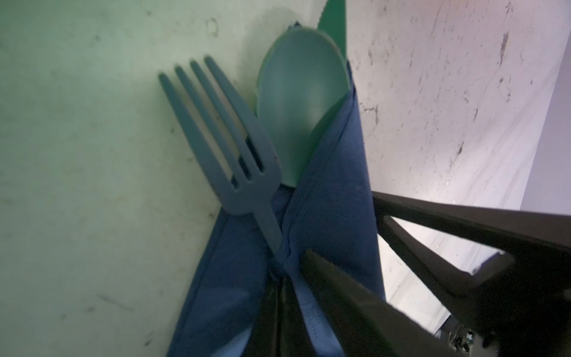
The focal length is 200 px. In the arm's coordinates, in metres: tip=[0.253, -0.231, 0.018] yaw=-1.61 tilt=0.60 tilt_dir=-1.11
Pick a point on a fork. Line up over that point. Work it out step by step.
Fork: pixel (218, 137)
Where the gripper would land: (273, 285)
Gap right in the image ≈ -0.026 m
Gap up in the image ≈ 0.067 m
Image right, in the arm's axes = (cos(yaw), sin(yaw)) = (cos(-1.61), sin(-1.61)) = (-0.039, -0.999)
Image up, in the arm's axes = (-sin(yaw), cos(yaw)) = (0.999, -0.039)
Move = gap right * image right + gap up * image up = -0.026 * (-0.039, -0.999) + 0.067 * (0.999, -0.039) = (0.068, 0.023) m
New position = tip + move = (0.253, -0.231) + (0.068, 0.023) = (0.321, -0.208) m
Length of the move = sqrt(0.068^2 + 0.023^2) = 0.072 m
Lined up to begin with (within 0.02 m)? 0.072 >= 0.02, so no
